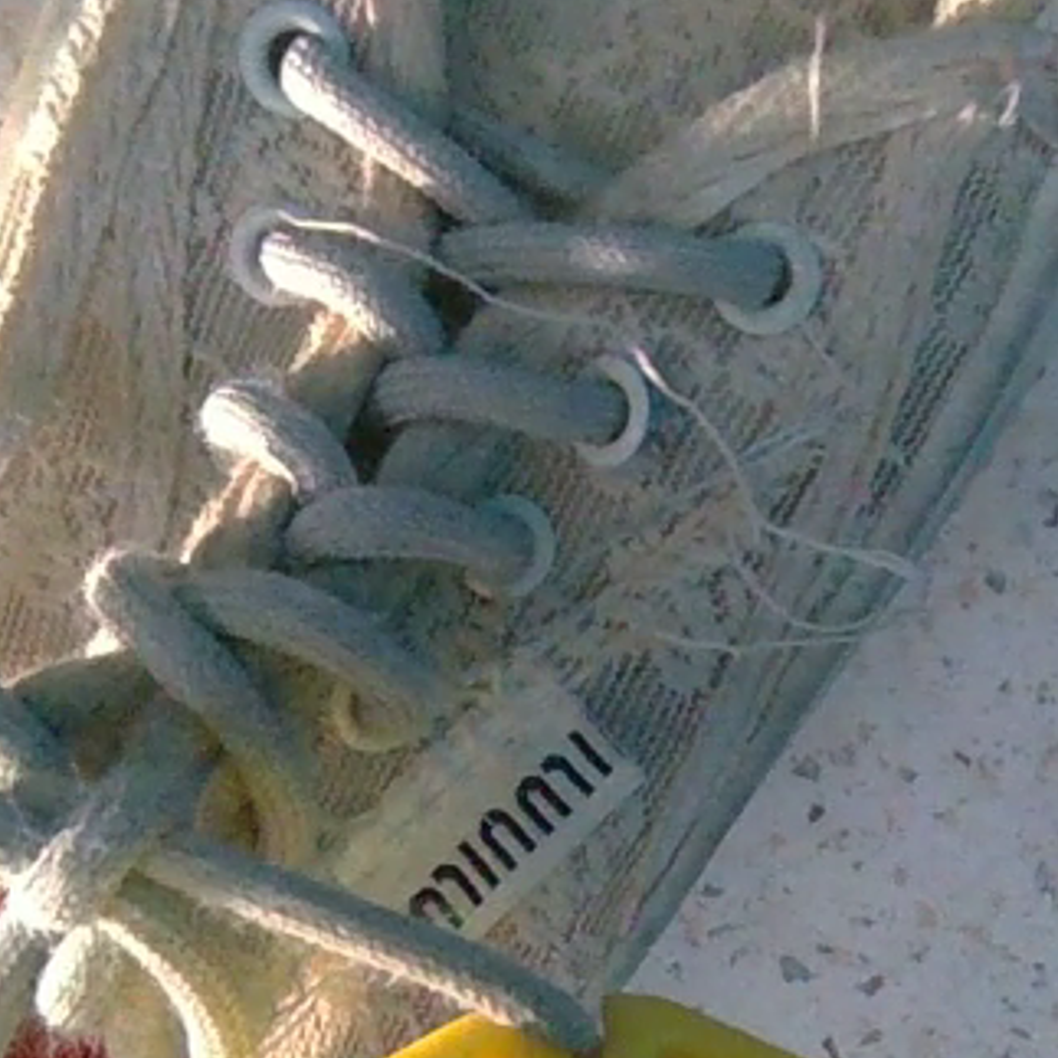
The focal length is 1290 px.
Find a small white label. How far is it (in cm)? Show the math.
Pixel: (502, 797)
Endpoints: (422, 753), (542, 878)
Span in pixels = √((542 - 422)² + (878 - 753)²) = 173 px
True span ≈ 1.5 cm
Depth = focal length · true span / span in pixels = 1290 · 1.5 / 173 = 11.2 cm
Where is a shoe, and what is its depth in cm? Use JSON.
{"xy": [542, 217], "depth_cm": 10.4}
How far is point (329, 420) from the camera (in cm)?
9.7
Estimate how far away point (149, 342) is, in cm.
10.5
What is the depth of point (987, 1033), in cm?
16.3
